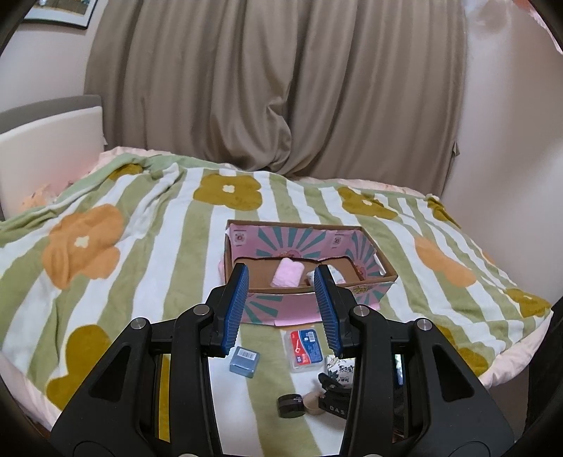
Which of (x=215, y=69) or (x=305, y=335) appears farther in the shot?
(x=215, y=69)

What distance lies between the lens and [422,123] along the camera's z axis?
3.359ft

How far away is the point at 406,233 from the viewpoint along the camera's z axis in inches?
24.33

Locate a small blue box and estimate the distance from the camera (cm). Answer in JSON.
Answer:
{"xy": [244, 361], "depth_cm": 26.0}

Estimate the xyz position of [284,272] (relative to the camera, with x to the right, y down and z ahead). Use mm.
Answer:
(5, 115, 416)

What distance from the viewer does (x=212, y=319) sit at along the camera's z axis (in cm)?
7.4

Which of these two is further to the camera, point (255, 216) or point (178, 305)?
point (255, 216)

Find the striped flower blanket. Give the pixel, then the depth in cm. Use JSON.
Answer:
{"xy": [140, 246], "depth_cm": 44.6}

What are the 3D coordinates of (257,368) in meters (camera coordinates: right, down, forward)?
(-0.038, 0.244, 0.278)

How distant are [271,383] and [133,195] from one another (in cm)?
58.3

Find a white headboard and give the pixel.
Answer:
(49, 147)

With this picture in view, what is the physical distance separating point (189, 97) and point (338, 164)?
0.858 meters

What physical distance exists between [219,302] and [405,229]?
0.710 m

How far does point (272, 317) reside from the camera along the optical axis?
0.346 meters

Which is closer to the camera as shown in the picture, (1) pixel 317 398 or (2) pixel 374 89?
(1) pixel 317 398

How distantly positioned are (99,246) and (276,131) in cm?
81.3

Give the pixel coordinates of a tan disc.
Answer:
(313, 402)

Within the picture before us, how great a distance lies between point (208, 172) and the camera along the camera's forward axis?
857 millimetres

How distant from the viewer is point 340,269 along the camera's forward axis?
0.501 m

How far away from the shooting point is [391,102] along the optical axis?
969mm

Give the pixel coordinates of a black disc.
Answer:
(290, 405)

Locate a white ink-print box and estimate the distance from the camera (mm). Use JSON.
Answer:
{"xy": [341, 367], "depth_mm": 273}

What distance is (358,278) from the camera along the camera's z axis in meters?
0.487
